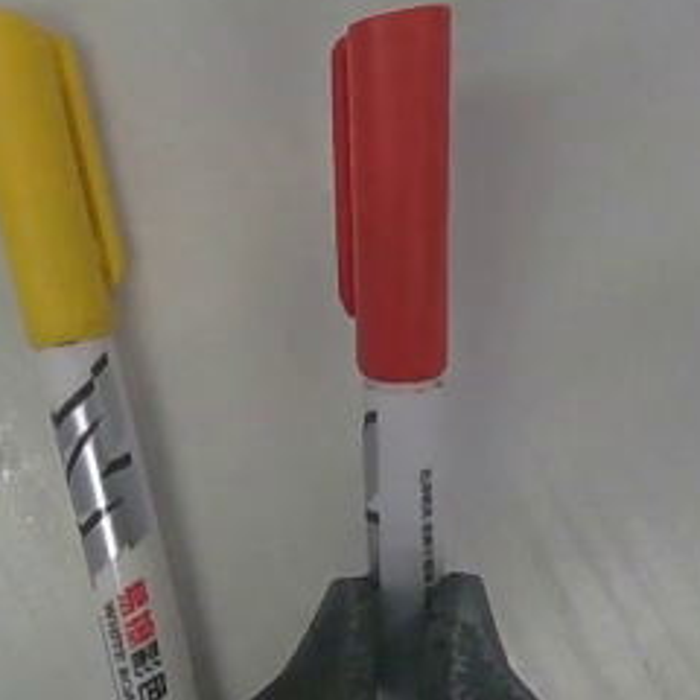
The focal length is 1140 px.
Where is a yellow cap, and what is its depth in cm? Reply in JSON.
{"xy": [16, 71], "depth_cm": 13.7}
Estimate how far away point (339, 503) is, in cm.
16.1
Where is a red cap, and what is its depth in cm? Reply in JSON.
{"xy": [392, 51], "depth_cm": 12.0}
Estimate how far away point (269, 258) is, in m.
0.155
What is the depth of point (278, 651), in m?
0.162
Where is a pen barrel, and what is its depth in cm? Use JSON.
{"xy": [100, 456], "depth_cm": 14.5}
